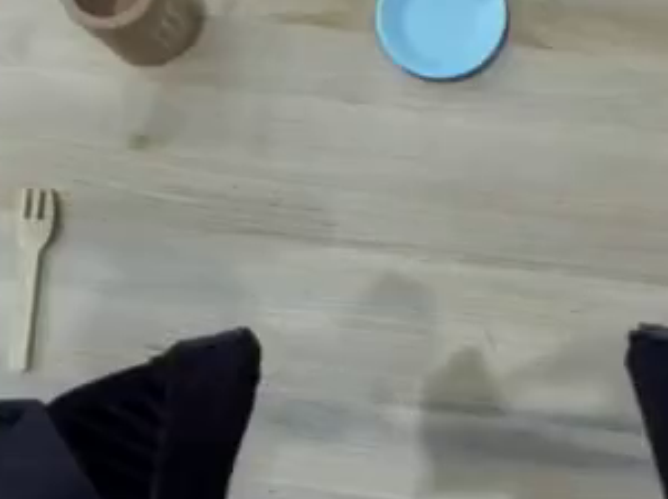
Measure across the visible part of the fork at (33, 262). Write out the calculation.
Actual size ≈ 10.8 cm
Edge pixels: (29, 363), (37, 190)
Size in the image = √((37 - 29)² + (363 - 190)²) = 173 px
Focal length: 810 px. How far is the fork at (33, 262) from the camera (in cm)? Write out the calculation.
Distance = focal length · actual size / size in the image = 810 · 10.8 / 173 = 50.6 cm
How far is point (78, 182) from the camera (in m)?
0.508
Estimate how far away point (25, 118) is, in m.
0.514
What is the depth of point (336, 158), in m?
0.499
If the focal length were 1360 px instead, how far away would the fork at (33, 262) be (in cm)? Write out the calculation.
Distance = focal length · actual size / size in the image = 1360 · 10.8 / 173 = 84.9 cm
